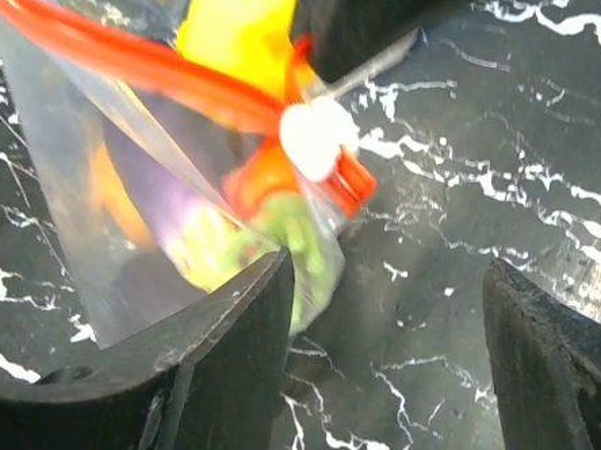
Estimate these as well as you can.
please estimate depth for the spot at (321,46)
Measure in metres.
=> The depth is 0.139 m.
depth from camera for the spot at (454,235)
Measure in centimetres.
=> 34.9 cm from the camera.
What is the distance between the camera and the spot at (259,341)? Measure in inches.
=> 4.8 in from the camera.
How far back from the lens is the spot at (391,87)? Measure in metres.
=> 0.384 m or so.
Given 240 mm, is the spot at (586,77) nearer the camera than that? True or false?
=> False
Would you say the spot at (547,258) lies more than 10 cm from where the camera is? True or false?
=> True
